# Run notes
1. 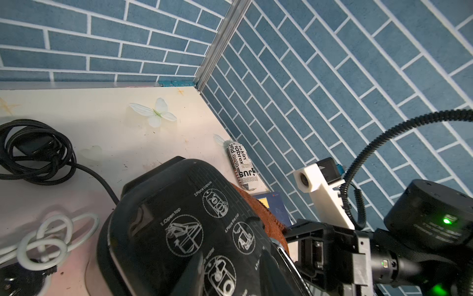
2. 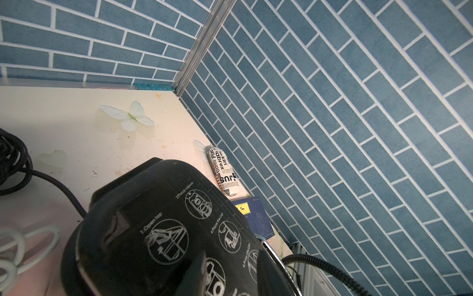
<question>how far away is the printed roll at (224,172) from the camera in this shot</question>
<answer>49.6 centimeters.</answer>
